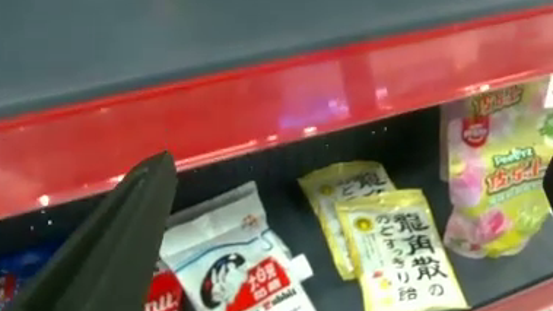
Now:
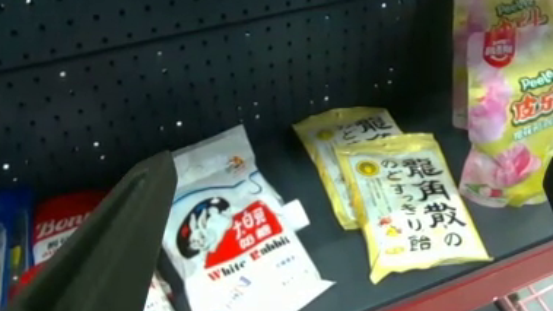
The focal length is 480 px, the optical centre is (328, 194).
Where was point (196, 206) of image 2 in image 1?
[216, 262]
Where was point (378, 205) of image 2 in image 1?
[372, 259]
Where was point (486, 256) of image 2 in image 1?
[465, 304]
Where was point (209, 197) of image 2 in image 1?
[227, 254]
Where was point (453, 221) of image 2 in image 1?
[436, 273]
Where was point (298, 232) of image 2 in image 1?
[303, 283]
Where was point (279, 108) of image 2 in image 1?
[286, 164]
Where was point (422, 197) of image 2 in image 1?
[410, 251]
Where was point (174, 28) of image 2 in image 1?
hidden
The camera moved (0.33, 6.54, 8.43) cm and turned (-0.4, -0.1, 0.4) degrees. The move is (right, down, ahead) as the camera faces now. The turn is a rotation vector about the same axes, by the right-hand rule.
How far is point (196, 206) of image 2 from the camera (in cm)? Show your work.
Same point in image 1: (216, 262)
Lens distortion: small
With the camera's turn undone = (216, 262) rotated by (0.4, 0.1, -0.4) degrees = (217, 259)
Disparity in y = 259 - 206 = 53 px
Pixels from centre = 259 - 194 = 65 px
Depth = (focal length * move down - pixels from centre * move ahead) / disparity = (480 * 6.54 - 65 * 8.43) / 53 = (3139.2 - 547.95) / 53 = 2591.25 / 53 = 48.9 cm
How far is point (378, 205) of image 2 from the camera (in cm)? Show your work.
Same point in image 1: (372, 259)
Lens distortion: small
With the camera's turn undone = (372, 259) rotated by (0.4, 0.1, -0.4) degrees = (373, 255)
Disparity in y = 255 - 205 = 50 px
Pixels from centre = 255 - 194 = 61 px
Depth = (focal length * move down - pixels from centre * move ahead) / disparity = (480 * 6.54 - 61 * 8.43) / 50 = (3139.2 - 514.23) / 50 = 2624.97 / 50 = 52.5 cm
